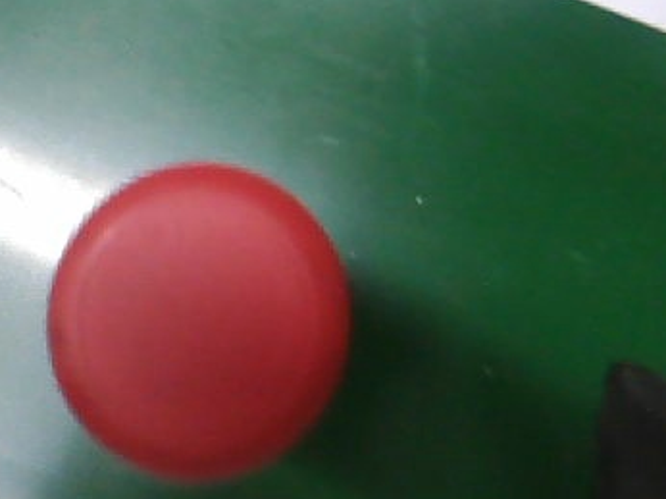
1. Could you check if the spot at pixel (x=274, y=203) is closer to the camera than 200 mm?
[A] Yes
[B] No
A
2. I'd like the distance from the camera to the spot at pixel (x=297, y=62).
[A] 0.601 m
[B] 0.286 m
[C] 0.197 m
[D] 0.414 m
C
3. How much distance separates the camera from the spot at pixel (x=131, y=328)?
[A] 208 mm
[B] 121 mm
B
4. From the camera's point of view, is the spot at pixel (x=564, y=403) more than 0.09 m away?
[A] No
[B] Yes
B
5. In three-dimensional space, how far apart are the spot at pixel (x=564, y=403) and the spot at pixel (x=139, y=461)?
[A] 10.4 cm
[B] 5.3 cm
A
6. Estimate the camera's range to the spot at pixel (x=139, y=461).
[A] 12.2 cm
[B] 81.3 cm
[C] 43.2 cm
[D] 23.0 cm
A
